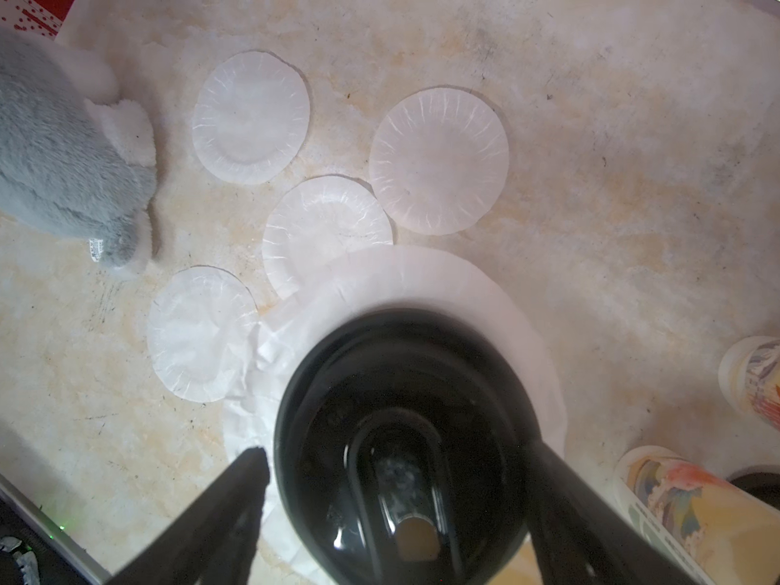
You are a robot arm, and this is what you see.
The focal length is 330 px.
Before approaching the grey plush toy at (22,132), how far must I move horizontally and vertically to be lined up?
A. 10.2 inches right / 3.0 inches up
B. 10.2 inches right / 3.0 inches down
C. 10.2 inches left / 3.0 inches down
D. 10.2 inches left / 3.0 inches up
D

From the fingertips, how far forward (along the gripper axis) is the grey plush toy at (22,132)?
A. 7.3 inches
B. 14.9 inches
A

